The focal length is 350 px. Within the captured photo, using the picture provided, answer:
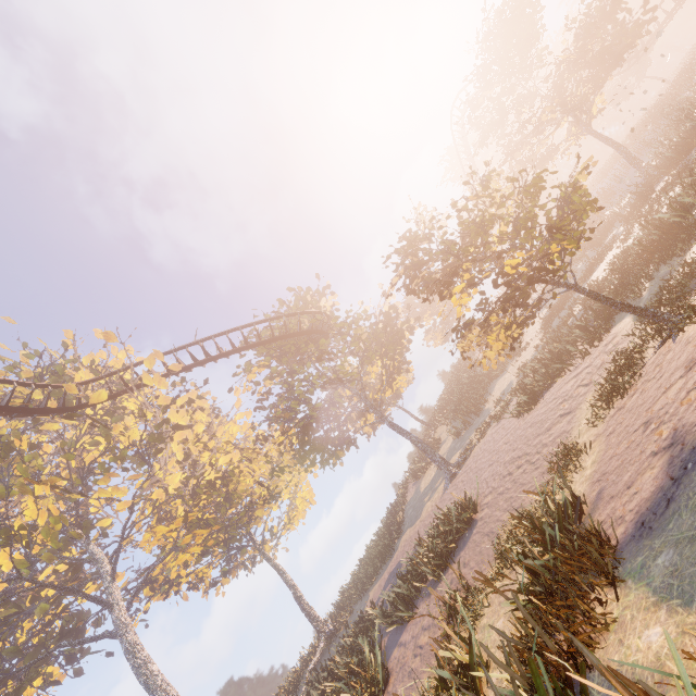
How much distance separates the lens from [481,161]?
59750mm

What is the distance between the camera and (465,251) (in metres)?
8.26

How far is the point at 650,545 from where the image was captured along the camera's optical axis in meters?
4.24

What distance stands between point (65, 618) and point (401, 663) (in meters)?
29.5

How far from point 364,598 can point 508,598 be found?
22422 millimetres

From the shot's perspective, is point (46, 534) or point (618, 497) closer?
point (618, 497)

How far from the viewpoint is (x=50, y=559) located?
59.2 ft

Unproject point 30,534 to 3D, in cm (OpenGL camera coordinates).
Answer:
(-1738, -1022, -1908)

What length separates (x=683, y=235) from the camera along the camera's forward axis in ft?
36.5

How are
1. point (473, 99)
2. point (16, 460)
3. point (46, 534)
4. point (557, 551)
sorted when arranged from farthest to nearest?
point (473, 99), point (16, 460), point (46, 534), point (557, 551)

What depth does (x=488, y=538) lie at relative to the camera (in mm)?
10898

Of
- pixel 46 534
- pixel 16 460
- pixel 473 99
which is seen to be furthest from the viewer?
pixel 473 99

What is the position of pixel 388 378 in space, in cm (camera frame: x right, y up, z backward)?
(358, -272, -3058)

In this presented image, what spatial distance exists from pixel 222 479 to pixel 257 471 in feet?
15.4

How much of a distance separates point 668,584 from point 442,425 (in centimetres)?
3668

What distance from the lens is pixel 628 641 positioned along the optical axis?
142 inches

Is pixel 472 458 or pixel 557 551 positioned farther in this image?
pixel 472 458

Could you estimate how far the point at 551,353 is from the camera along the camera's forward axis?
16.7 meters

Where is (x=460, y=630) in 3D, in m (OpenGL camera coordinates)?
(2.86, -7.16, -8.83)

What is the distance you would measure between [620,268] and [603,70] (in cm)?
1451

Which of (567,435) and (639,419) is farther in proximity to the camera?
(567,435)

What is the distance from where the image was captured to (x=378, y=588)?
22141 mm

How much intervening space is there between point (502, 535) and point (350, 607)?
21334 mm
